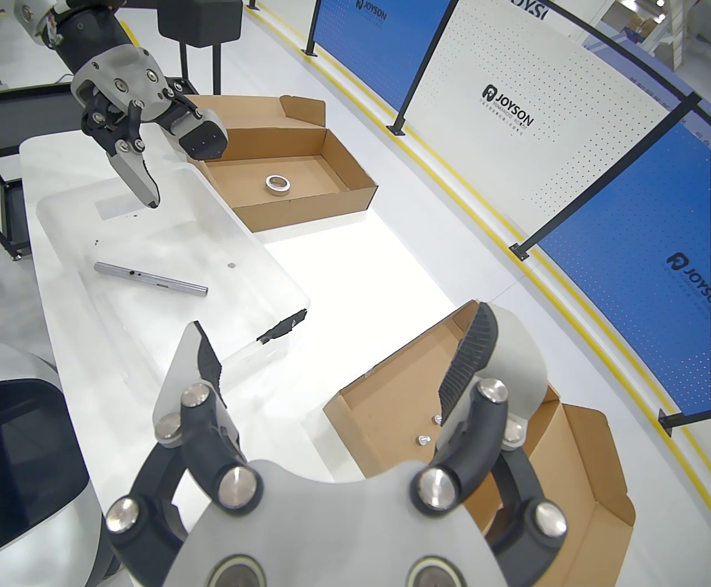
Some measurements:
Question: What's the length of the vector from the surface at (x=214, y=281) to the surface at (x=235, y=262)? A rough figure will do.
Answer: The distance from the surface at (x=214, y=281) to the surface at (x=235, y=262) is 2 in.

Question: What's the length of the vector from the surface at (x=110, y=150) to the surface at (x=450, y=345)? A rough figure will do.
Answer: The distance from the surface at (x=110, y=150) to the surface at (x=450, y=345) is 20 in.

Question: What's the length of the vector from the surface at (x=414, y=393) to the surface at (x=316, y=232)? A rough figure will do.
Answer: The distance from the surface at (x=414, y=393) to the surface at (x=316, y=232) is 13 in.

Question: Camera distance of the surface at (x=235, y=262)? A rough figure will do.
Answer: The camera sees the surface at (x=235, y=262) at a depth of 17 in.

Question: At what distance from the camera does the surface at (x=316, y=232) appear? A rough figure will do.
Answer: From the viewpoint of this photo, the surface at (x=316, y=232) is 21 in away.

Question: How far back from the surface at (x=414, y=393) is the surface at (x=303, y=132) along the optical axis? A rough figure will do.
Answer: The distance from the camera to the surface at (x=303, y=132) minus the distance to the surface at (x=414, y=393) comes out to 8 in.

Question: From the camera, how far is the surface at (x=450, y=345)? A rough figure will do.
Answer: The z-distance from the camera to the surface at (x=450, y=345) is 19 in.

